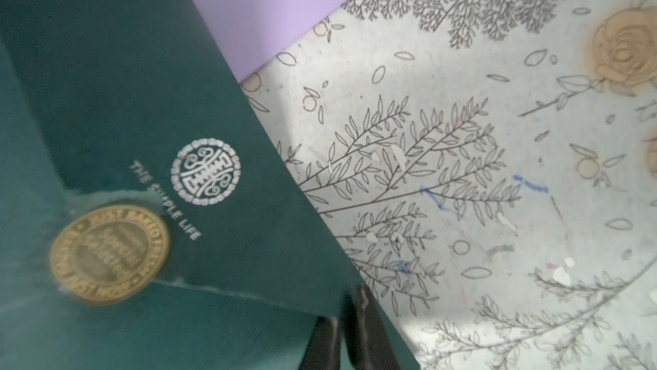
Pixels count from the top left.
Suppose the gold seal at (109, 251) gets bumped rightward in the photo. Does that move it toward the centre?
Yes.
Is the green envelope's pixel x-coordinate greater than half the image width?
No.
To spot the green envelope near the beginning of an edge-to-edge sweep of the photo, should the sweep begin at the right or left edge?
Left.
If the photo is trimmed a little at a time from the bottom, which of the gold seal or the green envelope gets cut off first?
The gold seal.
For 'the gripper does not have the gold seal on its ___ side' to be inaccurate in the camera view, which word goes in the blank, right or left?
Left.
